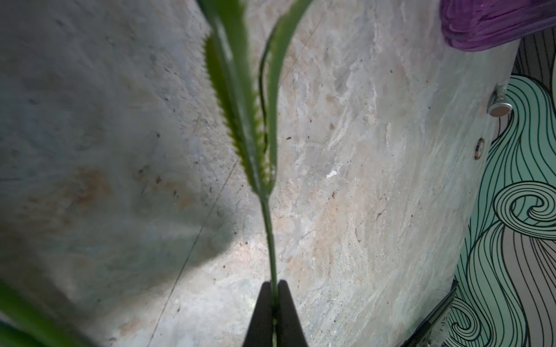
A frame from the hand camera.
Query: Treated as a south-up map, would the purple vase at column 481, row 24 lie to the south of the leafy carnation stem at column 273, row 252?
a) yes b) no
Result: a
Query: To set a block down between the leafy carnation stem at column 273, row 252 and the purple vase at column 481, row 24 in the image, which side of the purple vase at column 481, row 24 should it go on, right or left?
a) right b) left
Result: b
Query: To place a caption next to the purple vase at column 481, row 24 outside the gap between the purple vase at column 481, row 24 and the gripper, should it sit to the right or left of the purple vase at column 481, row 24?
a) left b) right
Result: b
